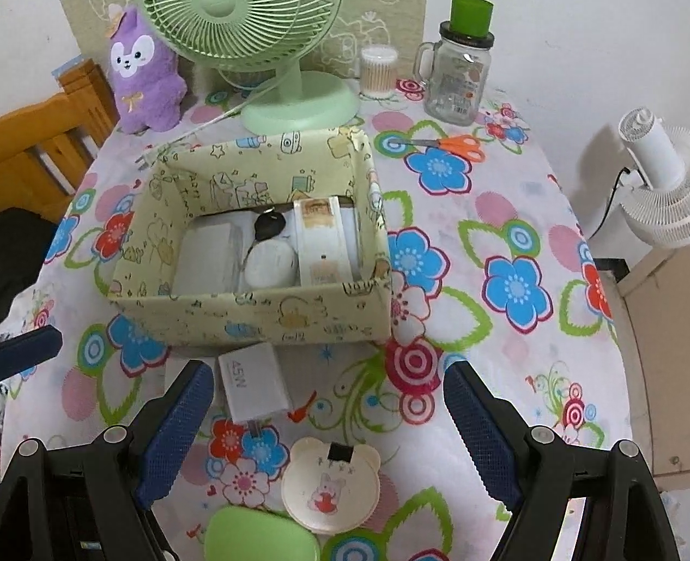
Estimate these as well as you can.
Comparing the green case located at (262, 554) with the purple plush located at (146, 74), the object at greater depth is the purple plush.
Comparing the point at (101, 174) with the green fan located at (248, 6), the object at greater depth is the point at (101, 174).
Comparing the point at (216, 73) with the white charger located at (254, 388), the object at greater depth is the point at (216, 73).
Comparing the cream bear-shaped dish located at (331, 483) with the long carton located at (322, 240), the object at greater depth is the long carton.
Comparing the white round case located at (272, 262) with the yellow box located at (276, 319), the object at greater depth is the white round case.
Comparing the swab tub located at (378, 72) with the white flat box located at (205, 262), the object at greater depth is the swab tub.
